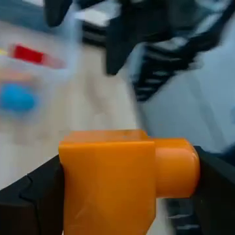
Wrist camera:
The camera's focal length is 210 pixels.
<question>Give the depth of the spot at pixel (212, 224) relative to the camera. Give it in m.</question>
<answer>0.079 m</answer>
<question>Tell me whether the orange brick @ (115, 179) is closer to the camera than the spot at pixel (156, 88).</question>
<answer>Yes</answer>
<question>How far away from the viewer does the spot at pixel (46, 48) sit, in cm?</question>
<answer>47.6 cm</answer>
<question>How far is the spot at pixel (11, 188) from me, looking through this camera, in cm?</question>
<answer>6.3 cm</answer>
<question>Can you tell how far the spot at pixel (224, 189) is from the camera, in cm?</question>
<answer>7.2 cm</answer>
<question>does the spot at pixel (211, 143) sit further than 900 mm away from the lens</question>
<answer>Yes</answer>
